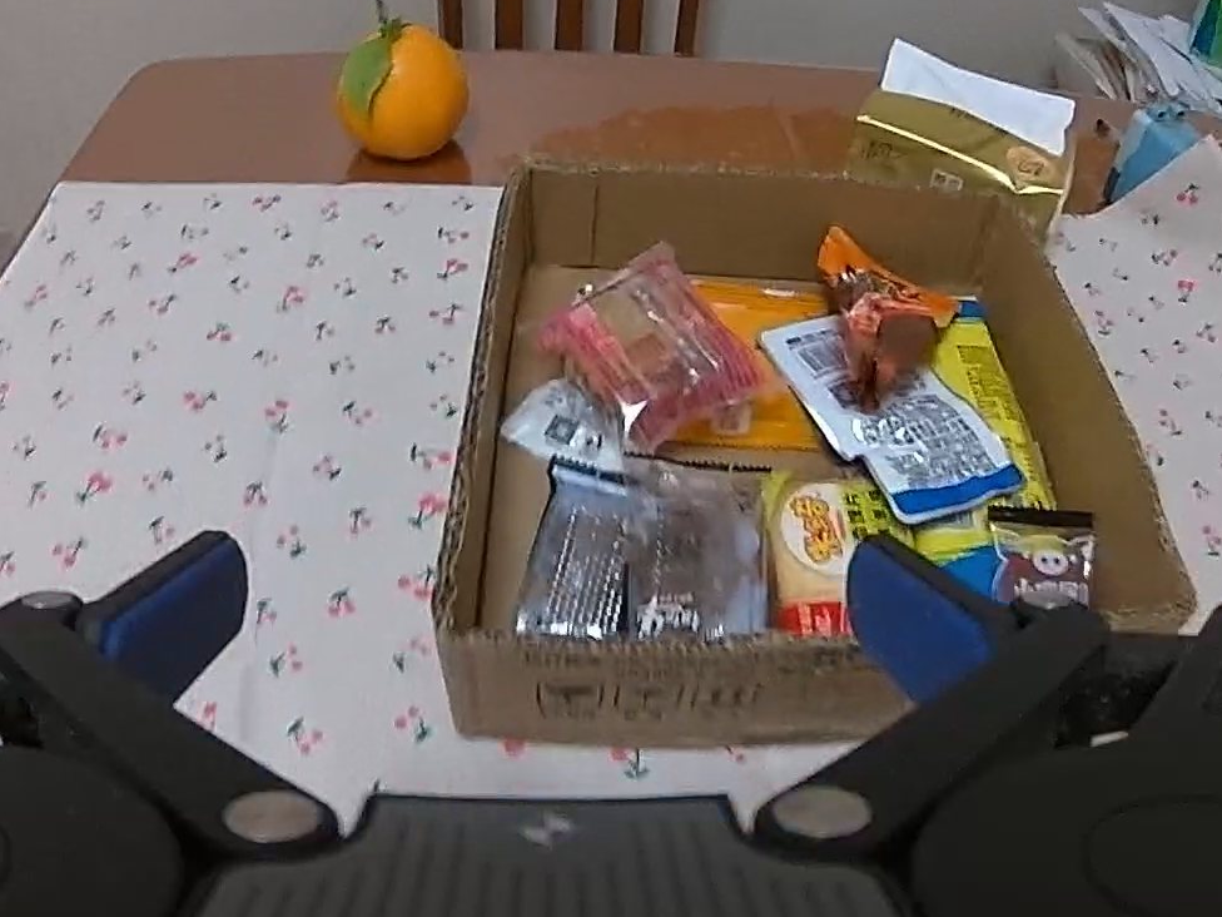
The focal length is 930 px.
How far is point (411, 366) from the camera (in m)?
0.432
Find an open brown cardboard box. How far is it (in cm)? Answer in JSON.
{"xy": [684, 689], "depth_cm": 26.4}
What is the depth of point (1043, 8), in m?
1.269
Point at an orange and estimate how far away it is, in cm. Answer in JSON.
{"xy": [402, 94], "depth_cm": 52.0}
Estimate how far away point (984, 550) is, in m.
0.321
